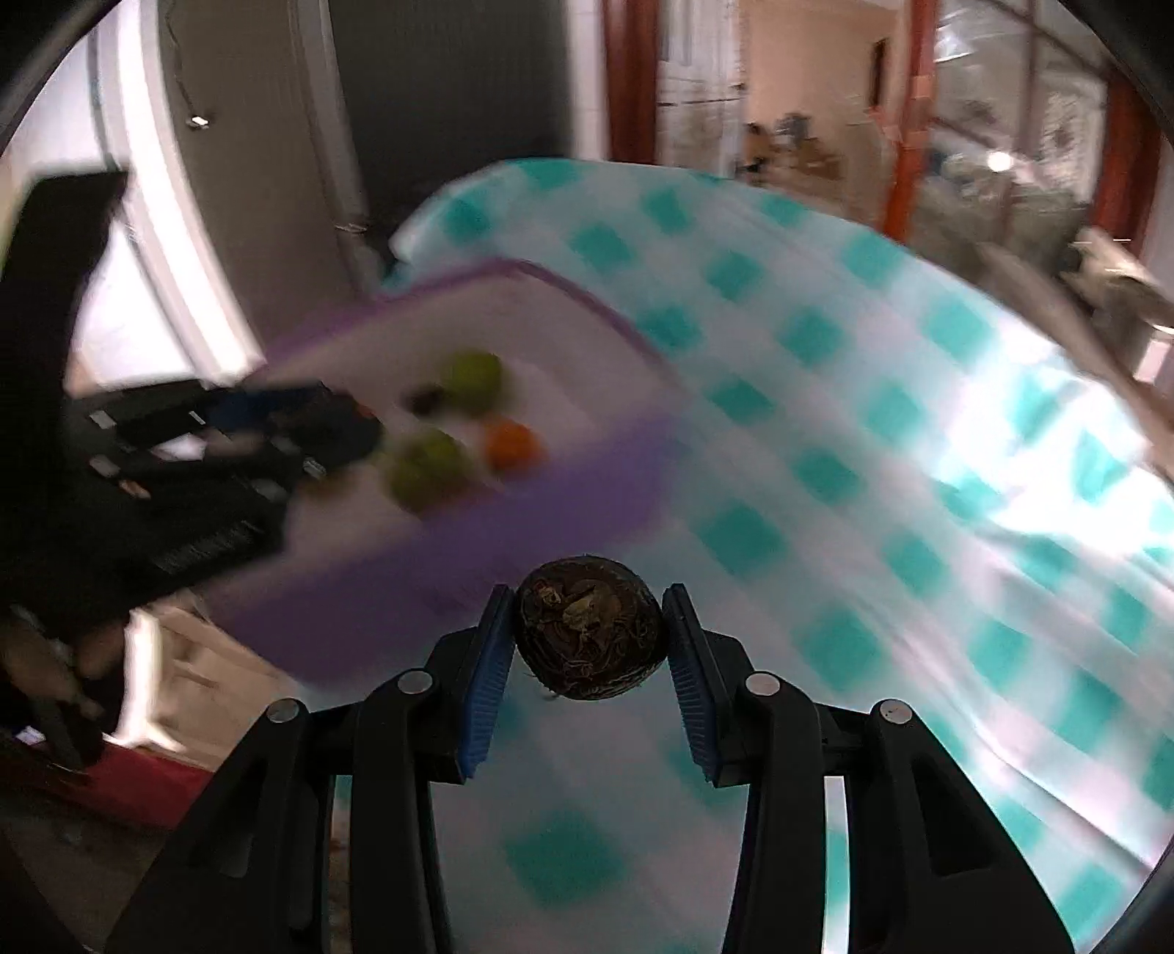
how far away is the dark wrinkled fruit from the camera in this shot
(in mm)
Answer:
roughly 103 mm
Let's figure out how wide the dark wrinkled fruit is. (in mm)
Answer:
roughly 36 mm
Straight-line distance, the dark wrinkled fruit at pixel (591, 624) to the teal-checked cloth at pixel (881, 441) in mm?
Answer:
roughly 394 mm
